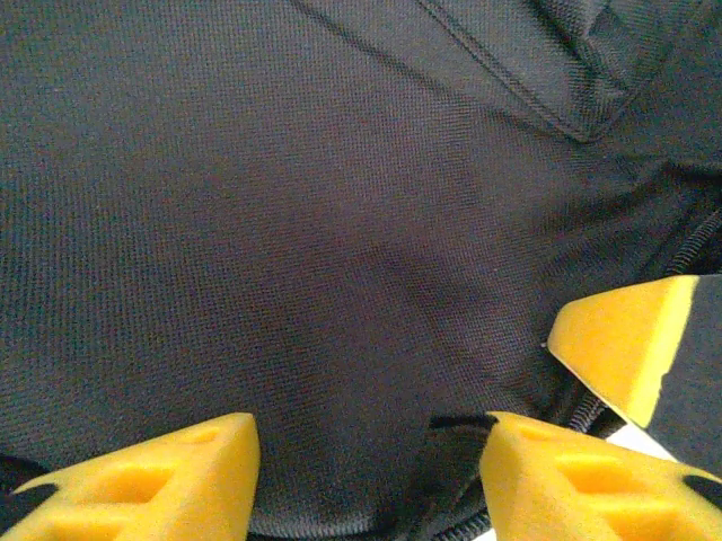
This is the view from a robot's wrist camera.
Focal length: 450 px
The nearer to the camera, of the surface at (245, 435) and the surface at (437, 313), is the surface at (245, 435).
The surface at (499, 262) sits 13.2 cm from the camera.
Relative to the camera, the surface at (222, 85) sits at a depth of 12.6 cm.
